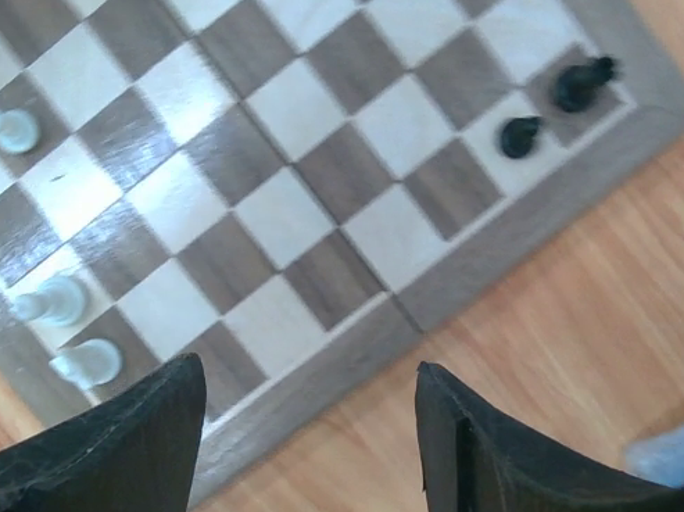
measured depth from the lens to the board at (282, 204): 23.3 centimetres
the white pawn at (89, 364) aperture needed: 1.8 centimetres
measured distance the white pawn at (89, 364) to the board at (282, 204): 9.8 centimetres
